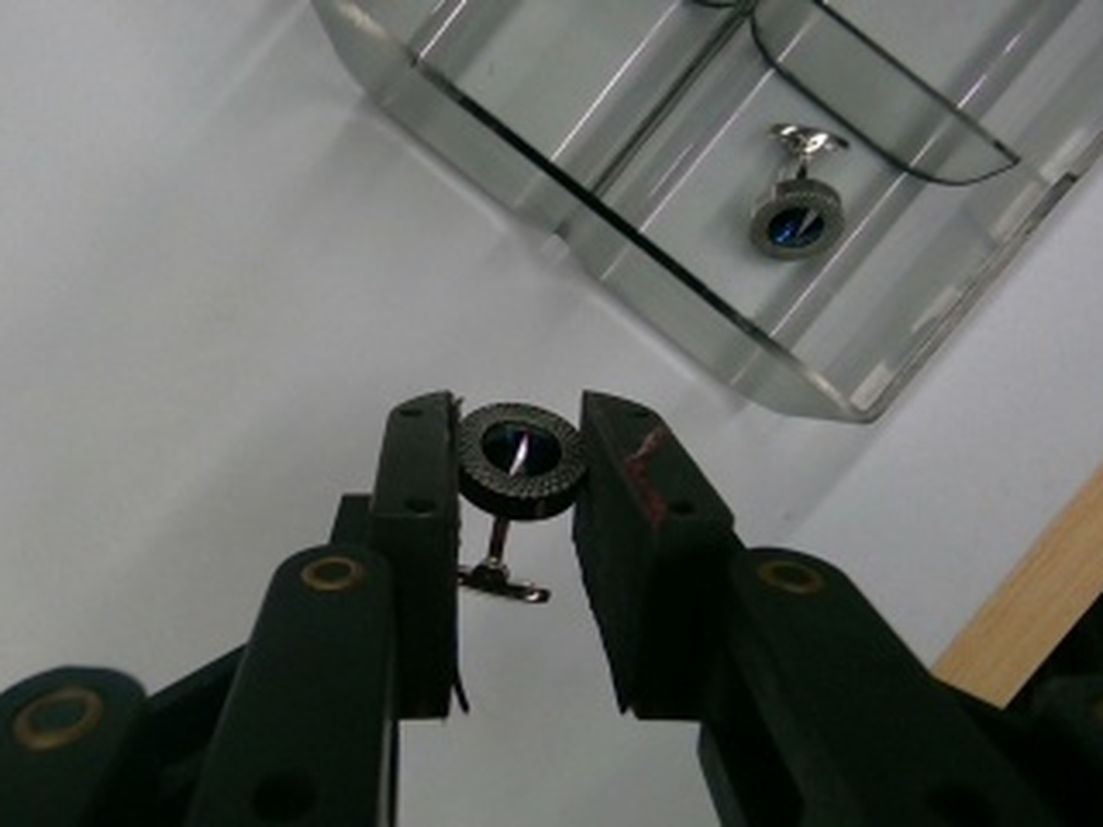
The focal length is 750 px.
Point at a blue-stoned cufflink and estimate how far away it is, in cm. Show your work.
Location: (797, 225)
Edges: (794, 261), (805, 130)
Size in pixels = √((805 − 794)² + (261 − 130)²) = 131 px
Actual size ≈ 2.9 cm
Depth = focal length × actual size / size in pixels = 750 × 2.9 / 131 = 16.6 cm
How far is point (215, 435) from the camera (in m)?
0.171
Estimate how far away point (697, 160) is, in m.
0.164
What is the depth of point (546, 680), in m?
0.170
